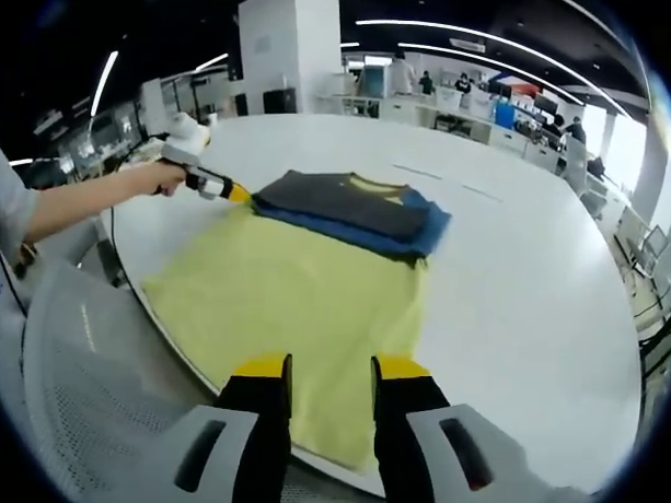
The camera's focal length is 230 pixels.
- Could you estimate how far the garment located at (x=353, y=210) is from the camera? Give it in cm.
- 37.4 centimeters or so.
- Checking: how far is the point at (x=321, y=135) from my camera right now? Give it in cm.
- It's 76.4 centimeters away.
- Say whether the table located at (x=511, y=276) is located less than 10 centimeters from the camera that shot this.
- no
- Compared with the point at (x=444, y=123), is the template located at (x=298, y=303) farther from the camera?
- no
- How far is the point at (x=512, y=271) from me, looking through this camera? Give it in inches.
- That's 10.6 inches.
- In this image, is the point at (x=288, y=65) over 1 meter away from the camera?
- yes
